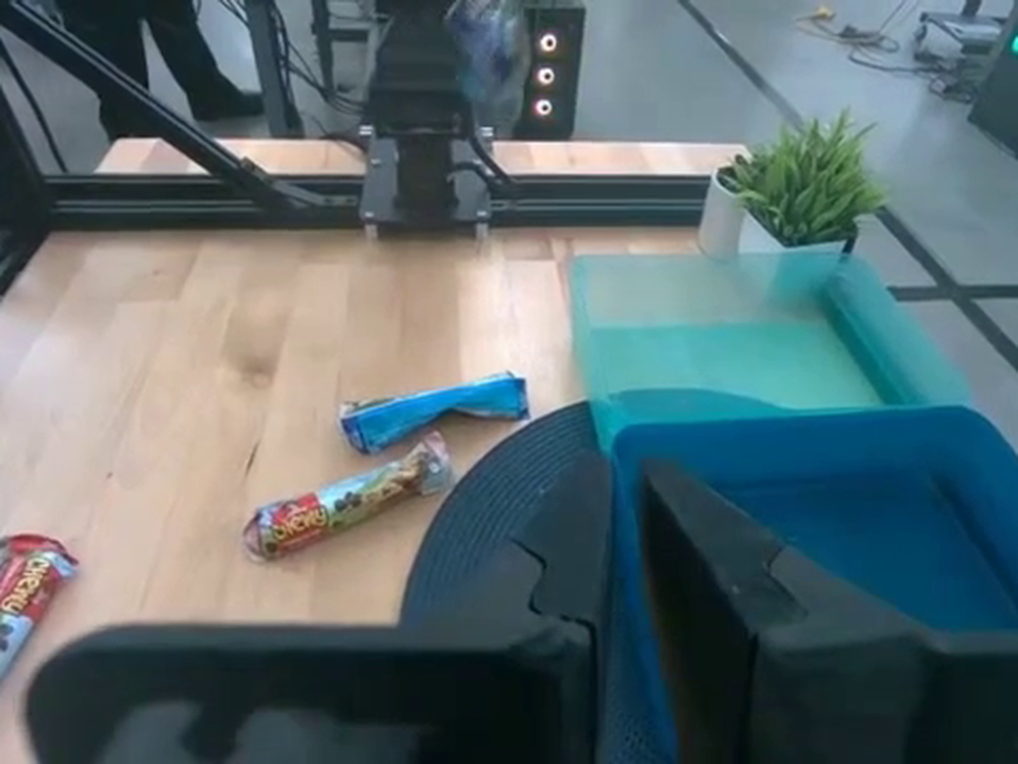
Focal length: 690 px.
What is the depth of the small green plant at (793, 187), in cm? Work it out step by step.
Physical size ≈ 10.2 cm
Edge pixels: (743, 199), (865, 171)
Apparent size = √((865 − 743)² + (199 − 171)²) = 125 px
Distance from the camera = focal length × physical size ÷ apparent size = 690 × 10.2 ÷ 125 = 56.3 cm
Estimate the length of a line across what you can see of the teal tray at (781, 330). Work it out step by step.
Physical size ≈ 26.8 cm
Edge pixels: (577, 354), (905, 313)
Apparent size = √((905 − 577)² + (354 − 313)²) = 331 px
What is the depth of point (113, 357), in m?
0.537
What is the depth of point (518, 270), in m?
0.668
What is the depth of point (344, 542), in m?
0.433
